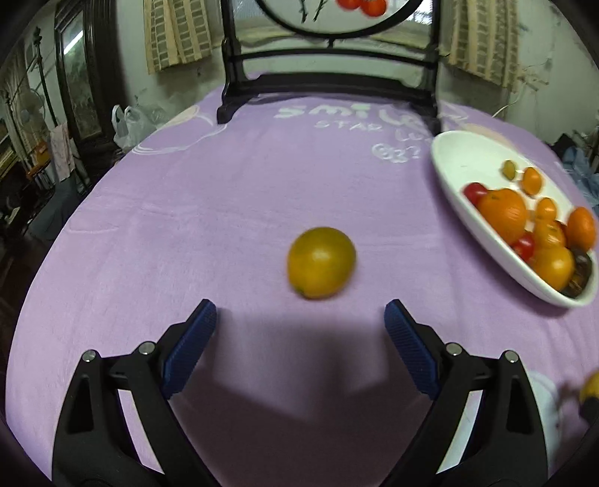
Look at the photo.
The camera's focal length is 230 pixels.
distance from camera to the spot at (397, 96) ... 12 in.
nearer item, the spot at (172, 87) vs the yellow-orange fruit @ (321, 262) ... The yellow-orange fruit @ (321, 262).
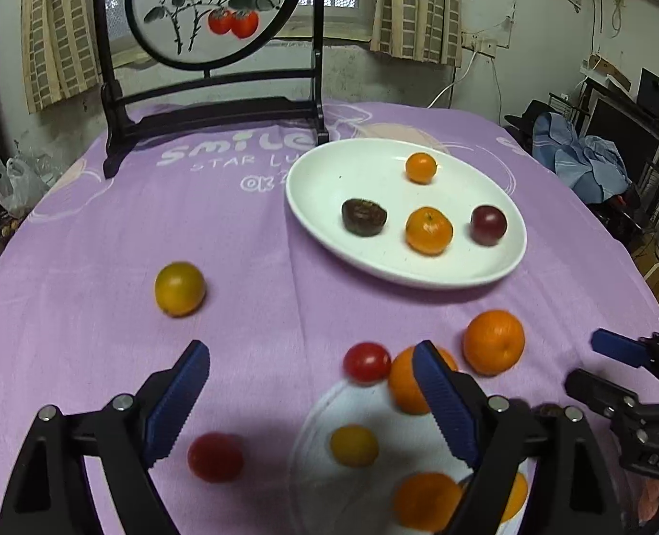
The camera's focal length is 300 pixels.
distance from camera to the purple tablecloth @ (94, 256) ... 9 in.
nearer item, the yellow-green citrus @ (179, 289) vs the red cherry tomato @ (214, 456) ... The red cherry tomato.
